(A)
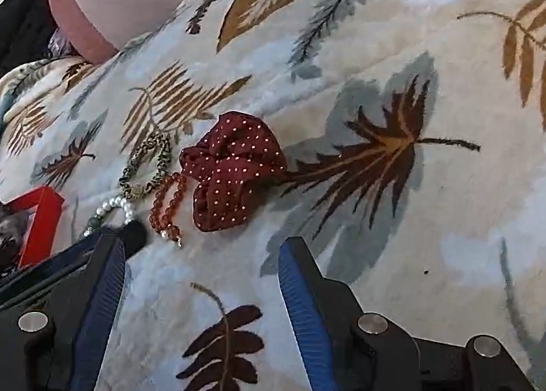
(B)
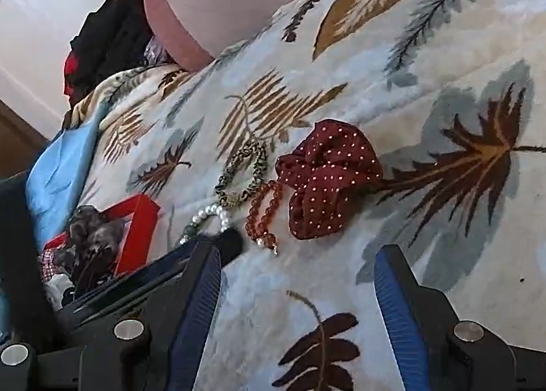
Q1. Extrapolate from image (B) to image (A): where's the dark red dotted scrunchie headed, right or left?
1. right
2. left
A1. 2.

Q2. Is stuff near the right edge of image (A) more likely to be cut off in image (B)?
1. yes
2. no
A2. 1.

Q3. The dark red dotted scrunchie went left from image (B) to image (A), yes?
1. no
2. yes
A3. 2.

